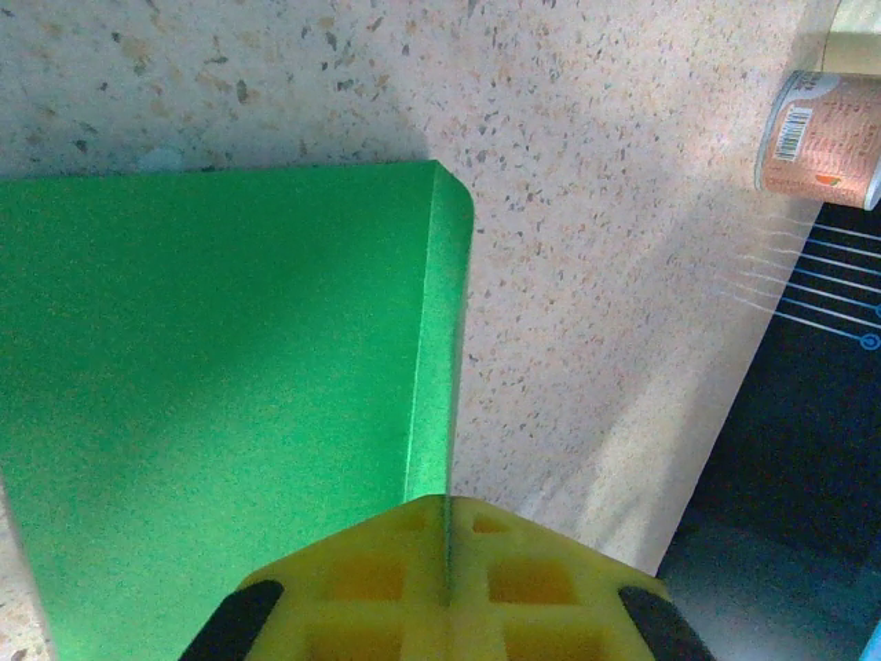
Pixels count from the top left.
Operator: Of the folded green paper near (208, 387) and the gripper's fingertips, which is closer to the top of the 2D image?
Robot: The folded green paper near (208, 387) is nearer the top of the 2D image than the gripper's fingertips.
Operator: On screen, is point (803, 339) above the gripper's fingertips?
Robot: Yes.
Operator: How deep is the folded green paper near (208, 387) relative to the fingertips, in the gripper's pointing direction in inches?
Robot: Approximately 0.7 inches.
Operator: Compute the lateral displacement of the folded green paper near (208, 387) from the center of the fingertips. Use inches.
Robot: Estimate: 1.8 inches to the left.
